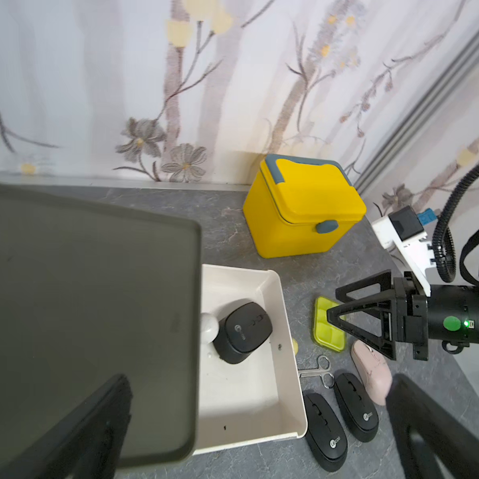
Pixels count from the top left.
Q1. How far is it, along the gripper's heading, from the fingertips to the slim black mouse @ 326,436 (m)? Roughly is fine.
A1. 0.17m

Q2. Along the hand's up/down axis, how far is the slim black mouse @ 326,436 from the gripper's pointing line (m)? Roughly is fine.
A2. 0.35m down

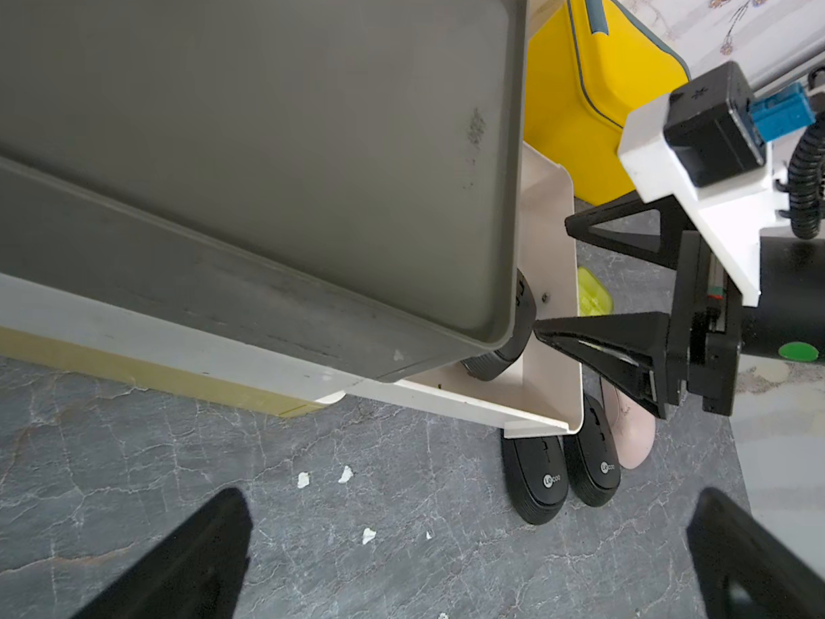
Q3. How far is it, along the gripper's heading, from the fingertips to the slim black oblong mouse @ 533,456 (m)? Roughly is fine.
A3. 0.22m

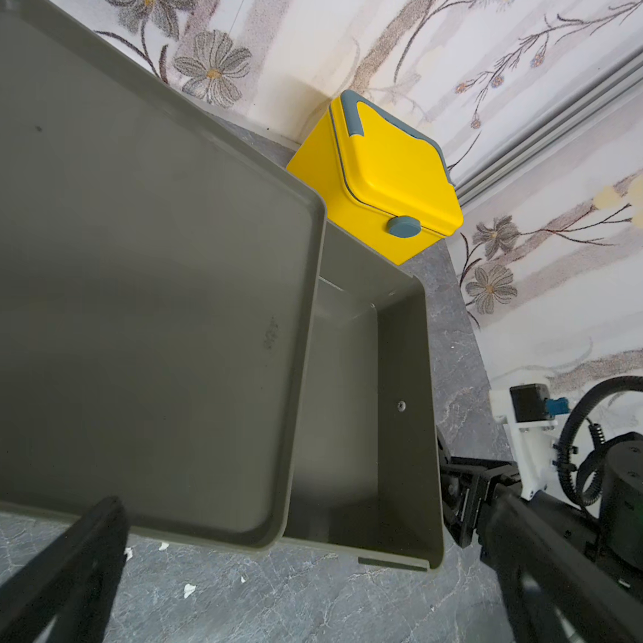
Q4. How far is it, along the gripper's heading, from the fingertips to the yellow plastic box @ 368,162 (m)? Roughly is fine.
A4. 0.41m

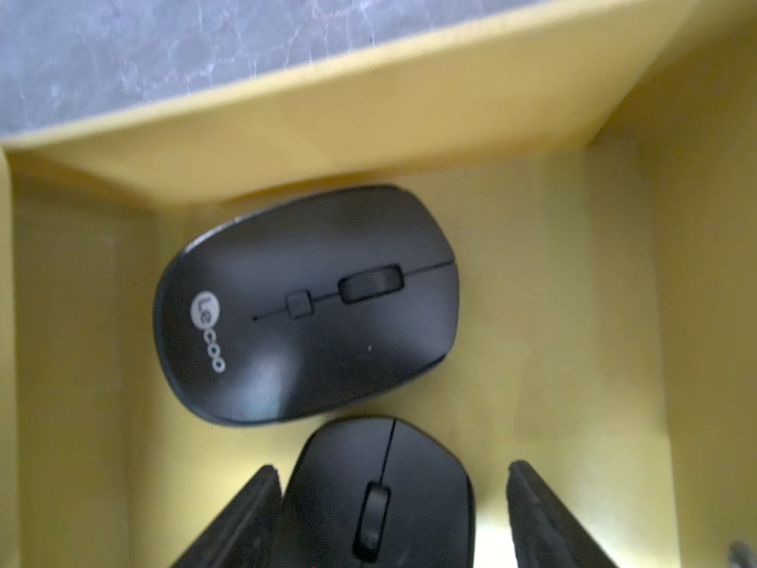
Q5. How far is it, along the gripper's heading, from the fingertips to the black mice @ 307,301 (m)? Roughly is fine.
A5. 0.02m

